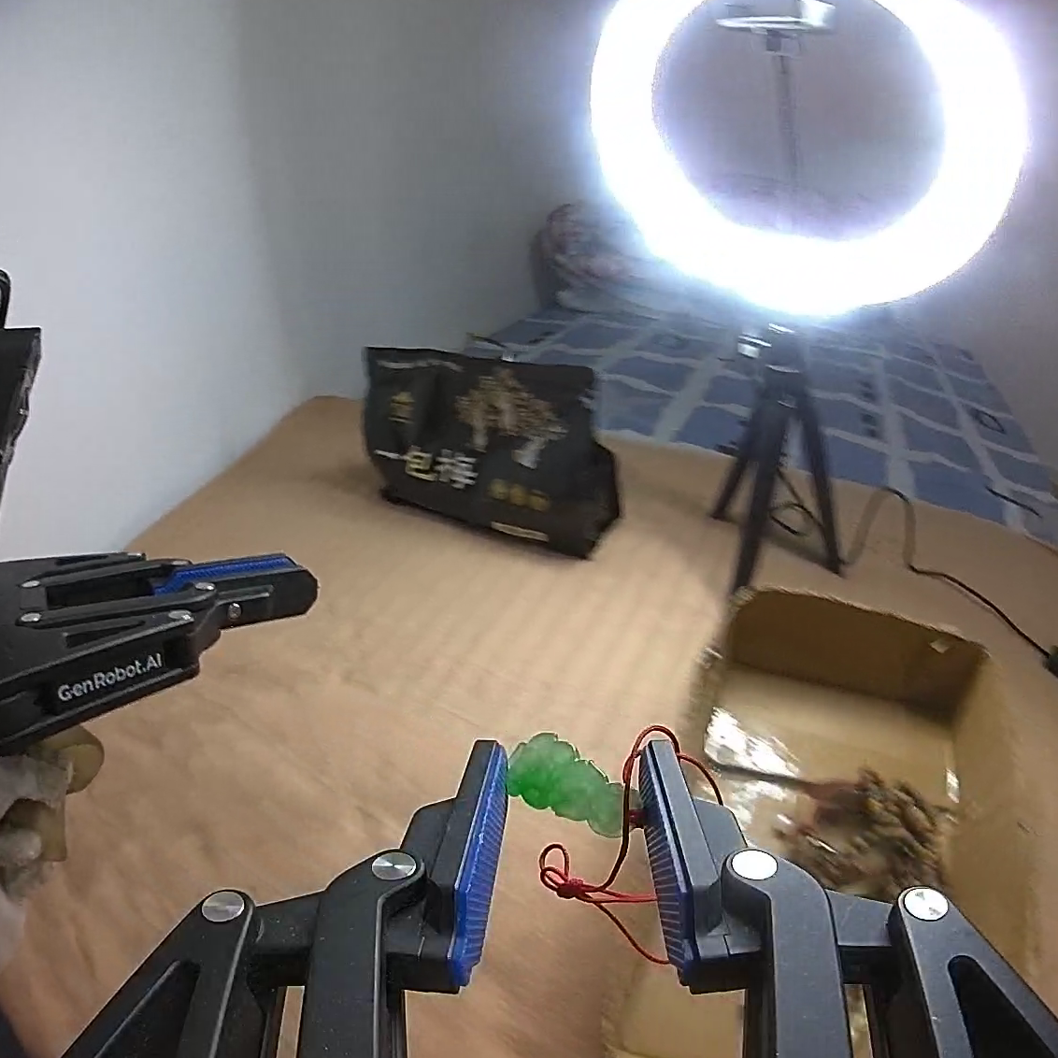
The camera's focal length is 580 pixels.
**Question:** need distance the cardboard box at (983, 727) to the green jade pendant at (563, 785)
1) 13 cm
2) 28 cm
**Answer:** 2) 28 cm

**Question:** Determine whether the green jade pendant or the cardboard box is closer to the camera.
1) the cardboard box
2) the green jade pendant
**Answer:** 2) the green jade pendant

